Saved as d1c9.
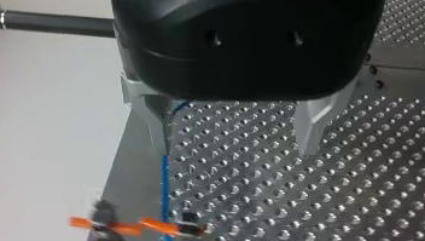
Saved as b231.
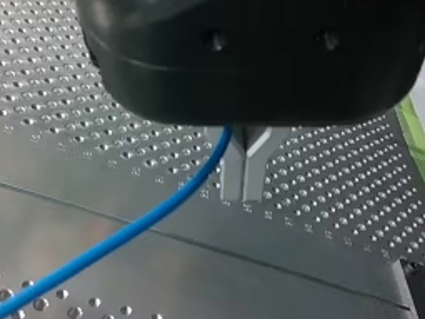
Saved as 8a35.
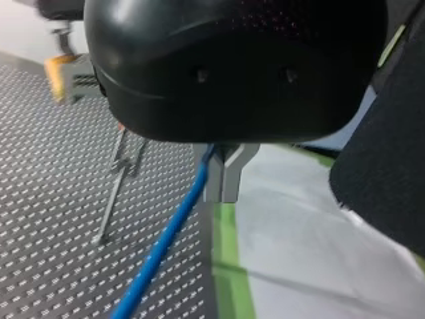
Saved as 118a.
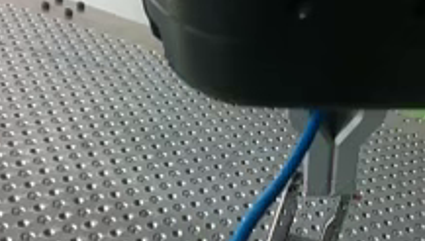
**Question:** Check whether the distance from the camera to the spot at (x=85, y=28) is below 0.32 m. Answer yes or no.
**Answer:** No.

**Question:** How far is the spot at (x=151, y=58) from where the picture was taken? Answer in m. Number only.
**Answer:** 0.705

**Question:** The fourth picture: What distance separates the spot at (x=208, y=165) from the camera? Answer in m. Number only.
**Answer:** 0.539

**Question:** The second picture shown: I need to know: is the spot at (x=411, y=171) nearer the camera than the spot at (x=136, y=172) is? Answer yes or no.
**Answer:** No.

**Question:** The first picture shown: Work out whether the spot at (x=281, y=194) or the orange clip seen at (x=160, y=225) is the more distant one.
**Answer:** spot at (x=281, y=194)

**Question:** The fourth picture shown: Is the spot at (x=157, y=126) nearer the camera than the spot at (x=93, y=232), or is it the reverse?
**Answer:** spot at (x=93, y=232)

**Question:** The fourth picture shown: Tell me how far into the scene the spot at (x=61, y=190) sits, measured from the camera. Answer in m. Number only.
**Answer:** 0.478

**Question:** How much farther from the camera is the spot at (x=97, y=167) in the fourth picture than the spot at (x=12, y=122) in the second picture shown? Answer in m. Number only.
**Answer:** 0.126

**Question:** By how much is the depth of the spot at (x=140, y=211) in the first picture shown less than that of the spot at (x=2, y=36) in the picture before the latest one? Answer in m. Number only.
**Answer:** 0.874

